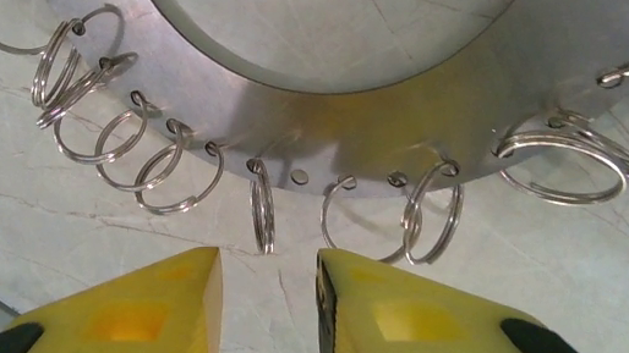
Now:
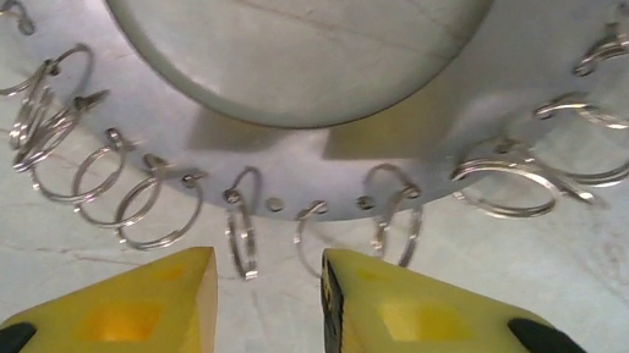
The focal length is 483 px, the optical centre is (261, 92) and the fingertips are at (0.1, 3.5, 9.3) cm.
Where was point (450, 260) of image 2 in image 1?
[494, 250]
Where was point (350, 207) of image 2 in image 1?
[381, 183]
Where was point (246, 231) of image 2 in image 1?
[265, 205]
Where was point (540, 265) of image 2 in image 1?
[602, 262]
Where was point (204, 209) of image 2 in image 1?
[226, 177]
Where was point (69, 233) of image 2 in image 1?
[97, 198]
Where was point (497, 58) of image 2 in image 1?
[551, 15]
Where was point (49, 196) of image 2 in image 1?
[72, 155]
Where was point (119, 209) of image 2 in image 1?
[140, 174]
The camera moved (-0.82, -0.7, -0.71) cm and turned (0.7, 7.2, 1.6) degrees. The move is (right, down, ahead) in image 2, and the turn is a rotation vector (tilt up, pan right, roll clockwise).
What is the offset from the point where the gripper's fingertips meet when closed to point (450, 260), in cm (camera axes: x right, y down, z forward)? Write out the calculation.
In image 1: (494, 250)
Lens distortion: small
Corrected for the turn = (494, 250) rotated by (-0.7, -7.2, -1.6) degrees = (428, 243)
Shift in x = 428 - 450 = -22 px
Pixels from centre = 428 - 261 = 167 px
Depth = (focal length * move right - pixels from centre * move ahead) / shift = (483 * (-0.82) - 167 * (-0.71)) / (-22) = (-396.06 - (-118.57)) / (-22) = -277.49 / (-22) = 12.6 cm
Right of the camera = (x - centre x) * depth / focal length = (450 - 261) * 12.6 / 483 = 4.9 cm
Down from the camera = (y - centre y) * depth / focal length = (260 - 92) * 12.6 / 483 = 4.4 cm
Offset = (right, down, depth) - fingertips = (4.9, 4.4, 12.6) - (0.1, 3.5, 9.3) = (4.8, 0.9, 3.3) cm
Between the fingers? no
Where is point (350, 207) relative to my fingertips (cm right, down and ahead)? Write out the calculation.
In image 1: (381, 183)
Lens distortion: small
Corrected for the turn = (381, 183) rotated by (-0.7, -7.2, -1.6) degrees = (321, 184)
Shift in x = 321 - 350 = -29 px
Pixels from centre = 321 - 261 = 60 px
Depth = (focal length * move right - pixels from centre * move ahead) / shift = (483 * (-0.82) - 60 * (-0.71)) / (-29) = (-396.06 - (-42.6)) / (-29) = -353.46 / (-29) = 12.2 cm
Right of the camera = (x - centre x) * depth / focal length = (350 - 261) * 12.2 / 483 = 2.2 cm
Down from the camera = (y - centre y) * depth / focal length = (207 - 92) * 12.2 / 483 = 2.9 cm
Offset = (right, down, depth) - fingertips = (2.2, 2.9, 12.2) - (0.1, 3.5, 9.3) = (2.1, -0.6, 2.9) cm
Between the fingers? no
